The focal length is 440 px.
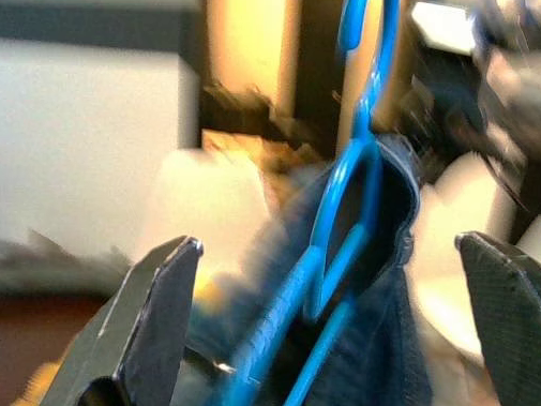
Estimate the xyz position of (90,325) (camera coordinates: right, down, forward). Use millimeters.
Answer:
(-31, 21, 79)

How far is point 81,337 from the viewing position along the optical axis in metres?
0.075

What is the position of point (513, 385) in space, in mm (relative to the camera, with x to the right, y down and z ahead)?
(47, 35, 81)

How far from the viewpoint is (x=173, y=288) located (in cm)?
9.2

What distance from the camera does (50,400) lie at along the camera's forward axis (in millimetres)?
67

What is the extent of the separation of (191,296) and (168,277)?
0.063 feet

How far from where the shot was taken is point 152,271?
3.44 inches

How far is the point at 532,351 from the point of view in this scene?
0.075 m

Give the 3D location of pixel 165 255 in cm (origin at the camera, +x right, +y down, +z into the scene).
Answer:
(-2.2, 1.1, 9.4)

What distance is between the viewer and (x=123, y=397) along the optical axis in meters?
0.071

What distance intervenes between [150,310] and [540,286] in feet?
0.236

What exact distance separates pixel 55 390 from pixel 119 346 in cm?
1.0

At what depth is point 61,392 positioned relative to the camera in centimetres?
6.7

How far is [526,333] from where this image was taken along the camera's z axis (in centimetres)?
7.7

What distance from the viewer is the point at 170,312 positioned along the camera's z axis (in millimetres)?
91
